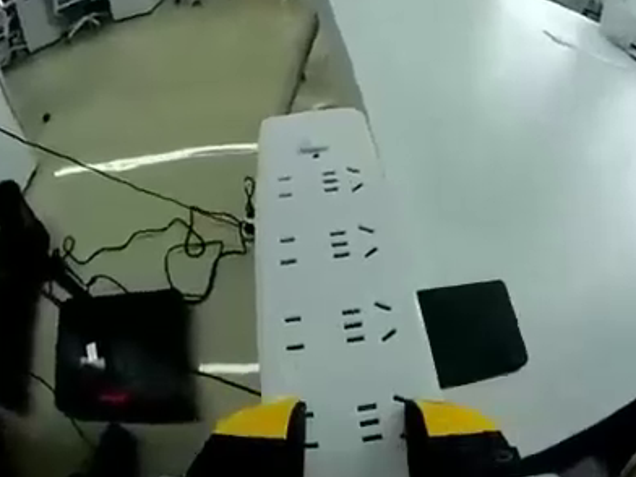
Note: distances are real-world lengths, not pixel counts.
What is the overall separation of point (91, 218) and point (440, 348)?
53.46 inches

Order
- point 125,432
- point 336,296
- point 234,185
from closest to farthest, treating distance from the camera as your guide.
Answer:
1. point 336,296
2. point 125,432
3. point 234,185

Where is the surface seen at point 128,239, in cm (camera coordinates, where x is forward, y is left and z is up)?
(106.9, 66.7, 0.0)

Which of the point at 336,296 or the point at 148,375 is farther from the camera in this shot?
the point at 148,375

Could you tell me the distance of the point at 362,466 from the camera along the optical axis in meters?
0.093

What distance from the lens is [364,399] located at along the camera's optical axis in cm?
10.4

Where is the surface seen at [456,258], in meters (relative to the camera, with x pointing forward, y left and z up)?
(0.175, -0.075, -0.011)

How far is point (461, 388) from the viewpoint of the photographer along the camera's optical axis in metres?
0.136

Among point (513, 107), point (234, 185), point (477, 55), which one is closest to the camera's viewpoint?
point (513, 107)

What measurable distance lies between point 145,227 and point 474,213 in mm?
1149

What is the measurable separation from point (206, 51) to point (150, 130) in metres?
0.849

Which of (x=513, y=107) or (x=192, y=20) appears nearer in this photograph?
(x=513, y=107)

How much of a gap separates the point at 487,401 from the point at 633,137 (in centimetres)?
43.7

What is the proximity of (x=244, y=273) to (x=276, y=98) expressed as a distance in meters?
0.948

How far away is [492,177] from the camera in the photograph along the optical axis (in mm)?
214

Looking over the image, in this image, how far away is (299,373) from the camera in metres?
0.111

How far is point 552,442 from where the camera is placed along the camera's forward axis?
4.58 inches

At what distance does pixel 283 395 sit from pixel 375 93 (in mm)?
240

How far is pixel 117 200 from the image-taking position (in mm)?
1165

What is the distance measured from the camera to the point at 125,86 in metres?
1.650

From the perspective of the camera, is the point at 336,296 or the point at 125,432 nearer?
the point at 336,296

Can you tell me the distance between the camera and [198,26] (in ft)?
7.055

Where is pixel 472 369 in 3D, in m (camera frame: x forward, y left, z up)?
(0.140, -0.072, -0.062)
